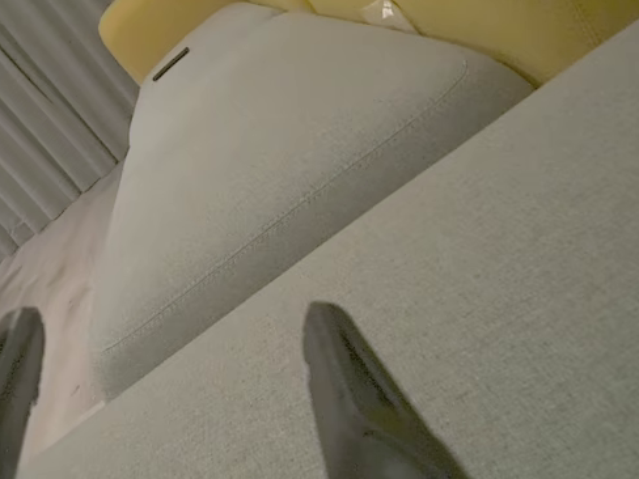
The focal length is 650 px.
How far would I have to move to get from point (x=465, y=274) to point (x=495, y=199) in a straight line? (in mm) 60 millimetres
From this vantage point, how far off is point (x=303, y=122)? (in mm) 765 millimetres
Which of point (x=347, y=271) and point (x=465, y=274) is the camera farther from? point (x=347, y=271)
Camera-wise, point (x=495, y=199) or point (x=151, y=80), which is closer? point (x=495, y=199)
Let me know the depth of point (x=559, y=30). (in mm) 633 millimetres
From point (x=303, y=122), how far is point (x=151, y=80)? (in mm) 1556 millimetres
